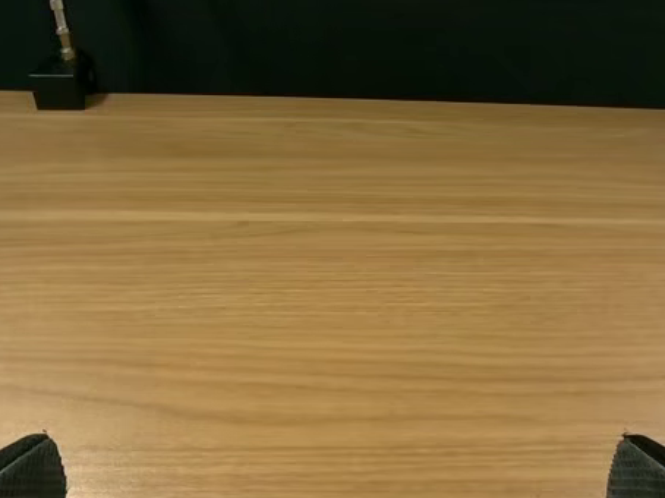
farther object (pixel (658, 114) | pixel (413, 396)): pixel (658, 114)
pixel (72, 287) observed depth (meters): 0.34
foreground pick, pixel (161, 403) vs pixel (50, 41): pixel (161, 403)
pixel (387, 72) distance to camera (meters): 0.69
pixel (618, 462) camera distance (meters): 0.09
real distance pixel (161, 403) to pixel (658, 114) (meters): 0.59
